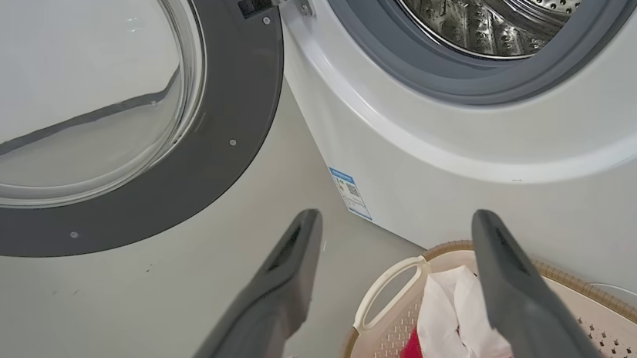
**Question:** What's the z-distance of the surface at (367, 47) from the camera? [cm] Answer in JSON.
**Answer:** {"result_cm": 43.5}

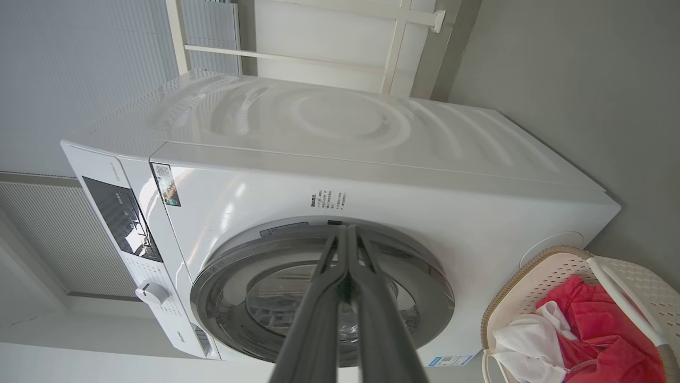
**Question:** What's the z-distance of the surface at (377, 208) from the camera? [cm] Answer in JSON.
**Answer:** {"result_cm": 38.4}

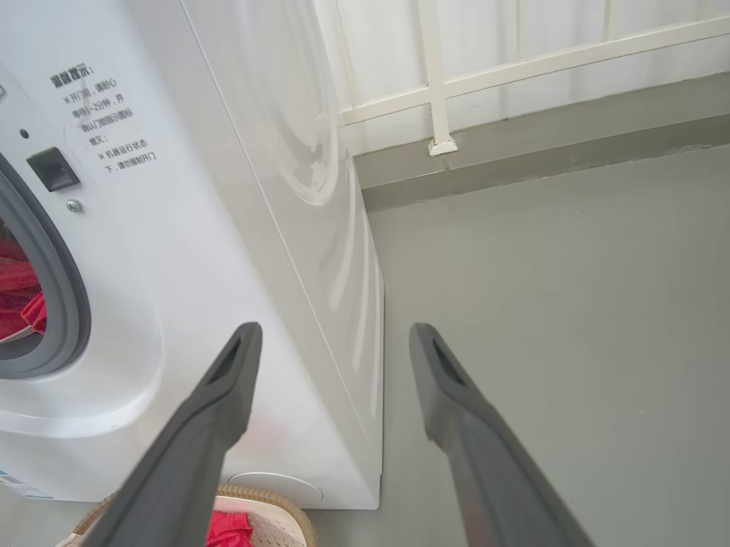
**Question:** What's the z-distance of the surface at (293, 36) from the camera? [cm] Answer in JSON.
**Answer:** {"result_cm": 37.3}

